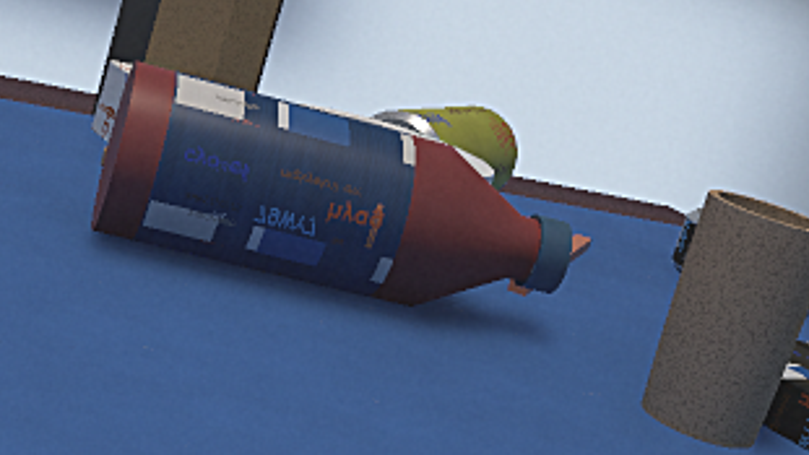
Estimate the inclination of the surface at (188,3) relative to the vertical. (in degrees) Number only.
0
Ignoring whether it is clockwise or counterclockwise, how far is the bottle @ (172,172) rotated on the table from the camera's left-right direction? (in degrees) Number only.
12
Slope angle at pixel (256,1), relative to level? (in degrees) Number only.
90
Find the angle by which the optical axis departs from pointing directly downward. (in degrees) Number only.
78
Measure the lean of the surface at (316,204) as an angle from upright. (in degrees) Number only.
7
